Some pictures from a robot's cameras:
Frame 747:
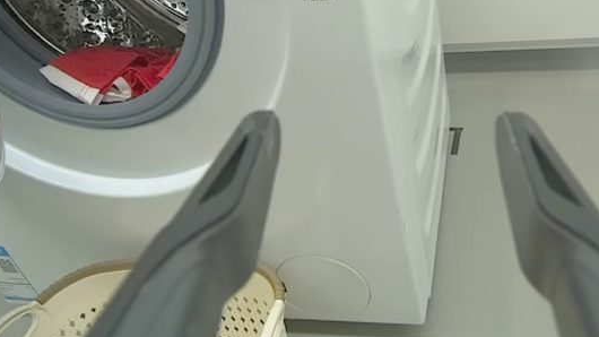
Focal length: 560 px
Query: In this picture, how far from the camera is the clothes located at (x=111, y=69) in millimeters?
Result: 552 mm
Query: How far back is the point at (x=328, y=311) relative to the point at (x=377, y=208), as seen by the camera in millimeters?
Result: 108 mm
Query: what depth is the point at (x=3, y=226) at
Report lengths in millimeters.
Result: 669 mm
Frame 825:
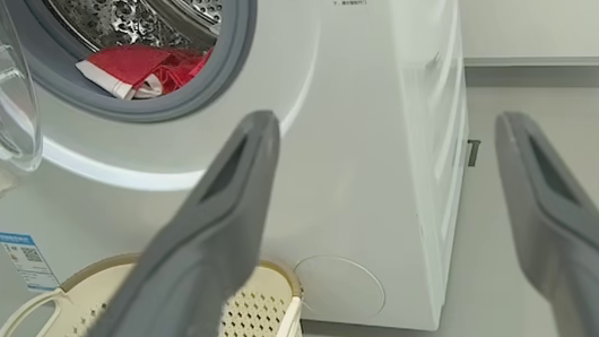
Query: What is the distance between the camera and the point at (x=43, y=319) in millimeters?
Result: 601 mm
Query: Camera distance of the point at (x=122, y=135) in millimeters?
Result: 582 mm
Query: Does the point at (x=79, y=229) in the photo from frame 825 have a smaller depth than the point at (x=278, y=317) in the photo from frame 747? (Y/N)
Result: N
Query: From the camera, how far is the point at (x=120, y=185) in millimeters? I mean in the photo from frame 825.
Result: 597 mm
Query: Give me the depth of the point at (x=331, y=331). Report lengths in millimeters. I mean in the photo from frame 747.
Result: 635 mm
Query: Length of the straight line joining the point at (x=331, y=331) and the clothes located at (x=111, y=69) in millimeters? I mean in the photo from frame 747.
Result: 357 mm
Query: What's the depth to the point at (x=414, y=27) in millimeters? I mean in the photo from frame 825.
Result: 448 mm
